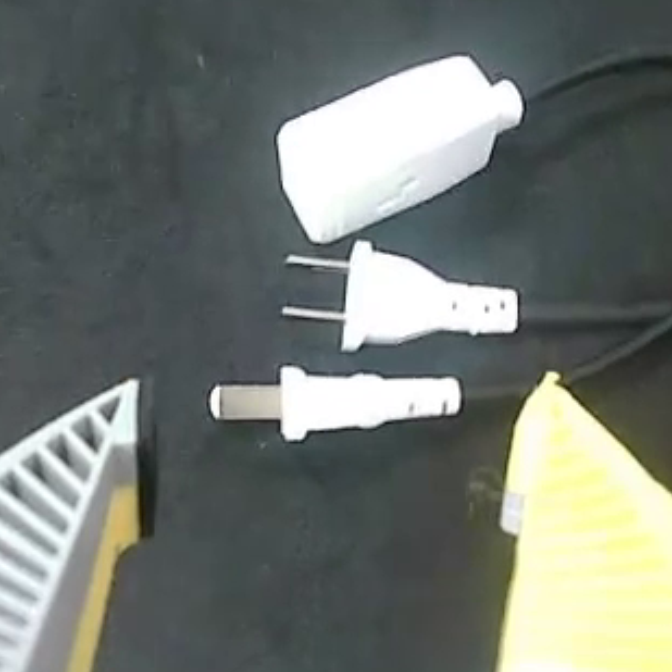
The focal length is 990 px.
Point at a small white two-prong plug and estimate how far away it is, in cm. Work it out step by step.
Position in the image: (401, 303)
Edges: (394, 255), (404, 339)
Size in the image = √((404 - 394)² + (339 - 255)²) = 85 px
Real size ≈ 1.8 cm
Depth = focal length · real size / size in the image = 990 · 1.8 / 85 = 21.0 cm
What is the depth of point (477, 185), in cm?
22.6
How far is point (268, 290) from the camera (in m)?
0.224
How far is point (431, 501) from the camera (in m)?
0.205
